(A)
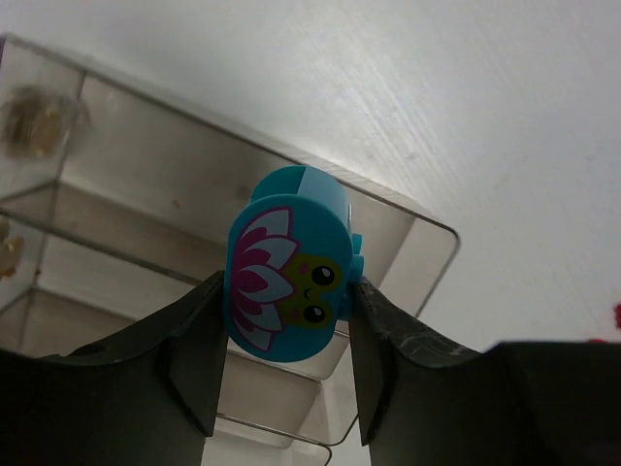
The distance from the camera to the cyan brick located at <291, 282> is 12.1 cm.
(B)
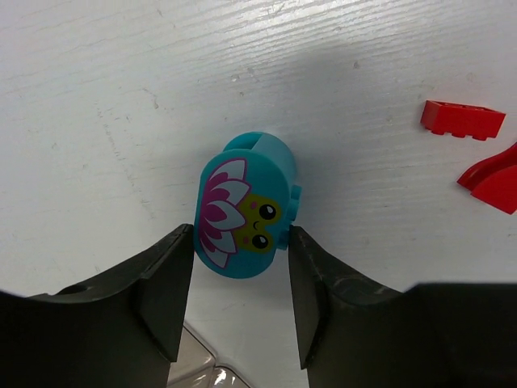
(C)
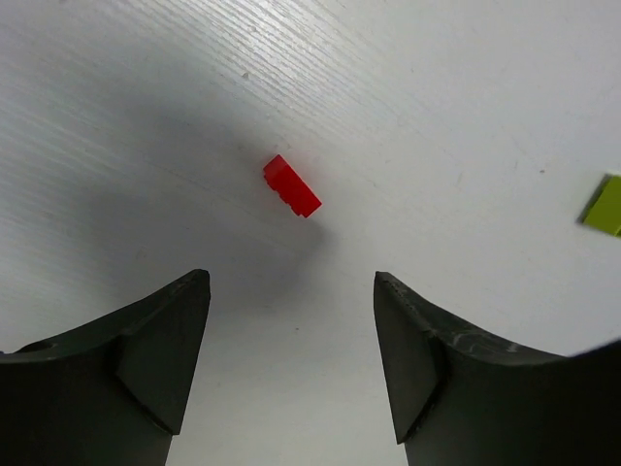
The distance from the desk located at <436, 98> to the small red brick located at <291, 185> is 7.9 cm.
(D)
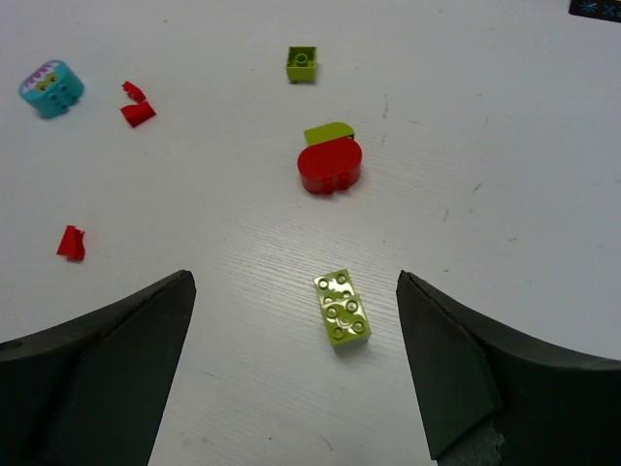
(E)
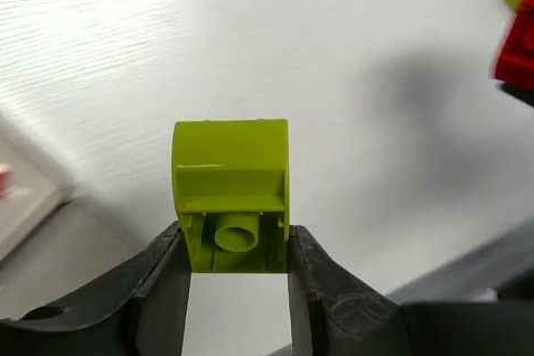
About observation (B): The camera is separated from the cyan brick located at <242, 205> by 13.3 cm.
